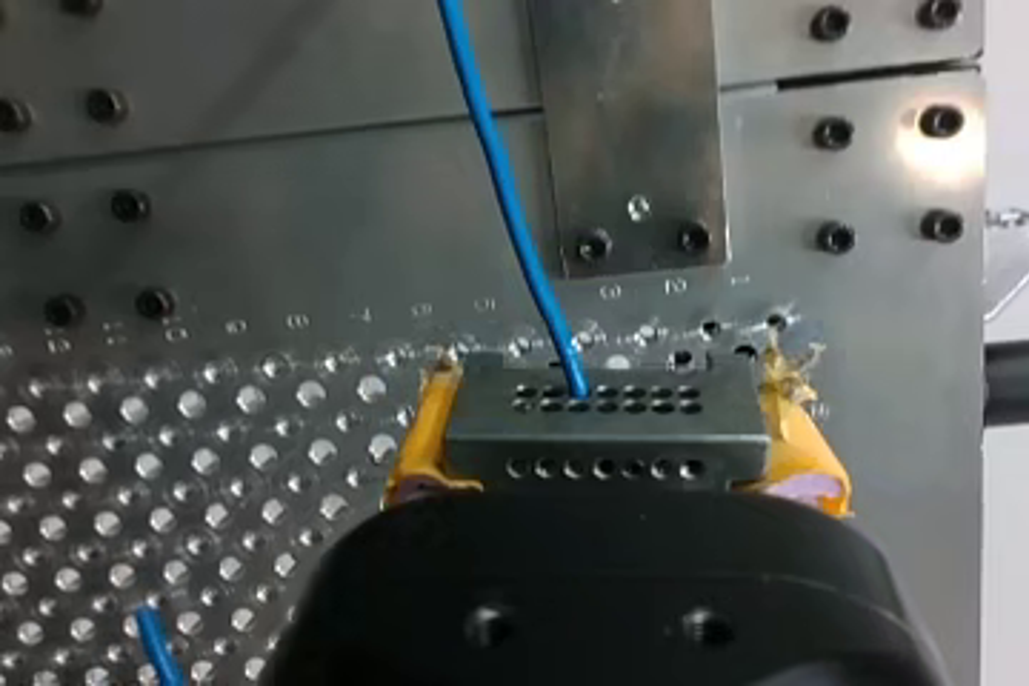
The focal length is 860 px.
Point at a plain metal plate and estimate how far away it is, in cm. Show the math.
Pixel: (621, 130)
Opposite edges: (547, 140), (718, 126)
Span in the image = √((718 − 547)² + (140 − 126)²) = 172 px
Actual span ≈ 5.2 cm
Distance = focal length × actual span ÷ span in the image = 860 × 5.2 ÷ 172 = 26.0 cm
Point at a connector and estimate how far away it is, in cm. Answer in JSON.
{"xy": [601, 421], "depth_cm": 11.5}
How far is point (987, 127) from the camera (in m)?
0.28
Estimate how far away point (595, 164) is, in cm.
26.2
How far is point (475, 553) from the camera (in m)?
0.08
